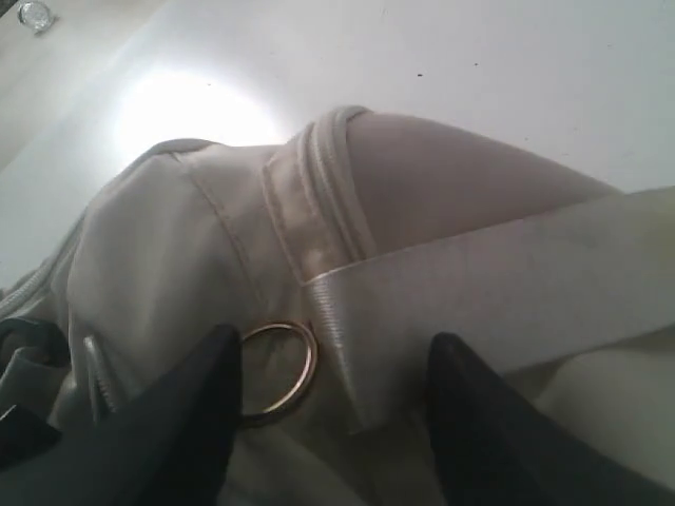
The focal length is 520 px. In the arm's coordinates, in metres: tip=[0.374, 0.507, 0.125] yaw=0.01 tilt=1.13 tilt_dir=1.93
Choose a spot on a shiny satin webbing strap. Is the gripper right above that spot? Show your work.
Shiny satin webbing strap: pixel (538, 297)
Going straight down, the gripper lands at: (353, 379)
Error right in the picture ~ 0.041 m
Error up in the picture ~ 0.021 m
Picture right, in the arm's axes = (cos(yaw), sin(yaw)) = (cos(0.01), sin(0.01)) = (1.000, 0.010)
Picture up, in the arm's axes = (-sin(yaw), cos(yaw)) = (-0.010, 1.000)
Move = error right * picture right + error up * picture up = 0.041 * (1.000, 0.010) + 0.021 * (-0.010, 1.000) = (0.041, 0.021) m
Goal = tip + move = (0.374, 0.507) + (0.041, 0.021) = (0.415, 0.528) m
Distance to move = sqrt(0.041**2 + 0.021**2) = 0.046 m
Lined up (within 0.02 m)? 0.046 >= 0.02, so no
